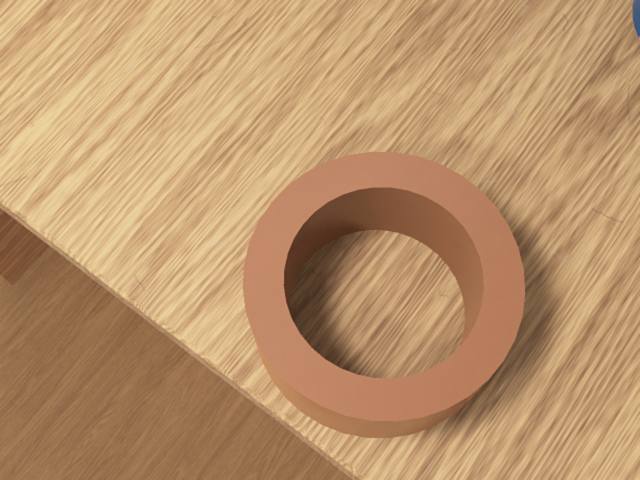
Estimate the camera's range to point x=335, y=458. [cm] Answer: 35.6 cm.
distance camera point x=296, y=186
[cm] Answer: 34.3 cm.
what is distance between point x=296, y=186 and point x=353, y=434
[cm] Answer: 10.4 cm.
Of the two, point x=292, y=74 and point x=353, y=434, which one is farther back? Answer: Point x=292, y=74.
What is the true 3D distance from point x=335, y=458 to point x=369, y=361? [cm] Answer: 4.2 cm.
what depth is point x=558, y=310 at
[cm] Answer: 37.5 cm.
